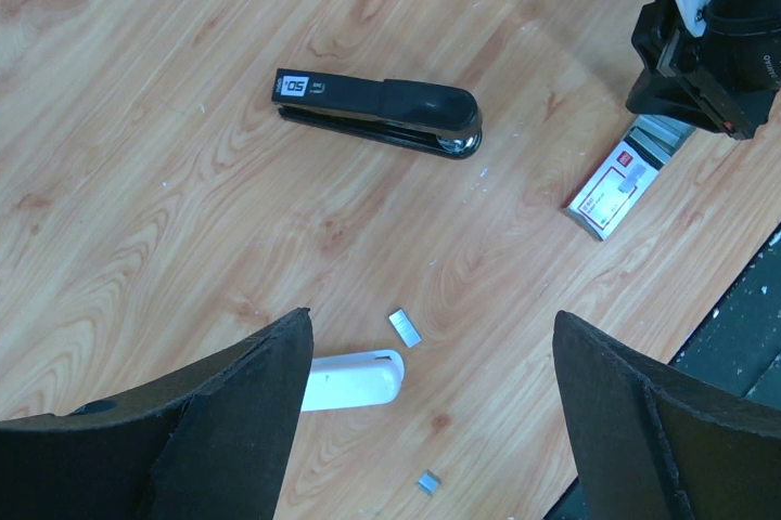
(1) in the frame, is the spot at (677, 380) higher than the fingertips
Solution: No
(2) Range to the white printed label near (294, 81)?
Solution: 0.317 m
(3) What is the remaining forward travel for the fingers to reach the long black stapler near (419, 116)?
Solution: 0.179 m
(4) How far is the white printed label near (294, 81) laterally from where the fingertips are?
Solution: Left by 0.095 m
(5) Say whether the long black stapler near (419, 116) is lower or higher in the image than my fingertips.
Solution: Higher
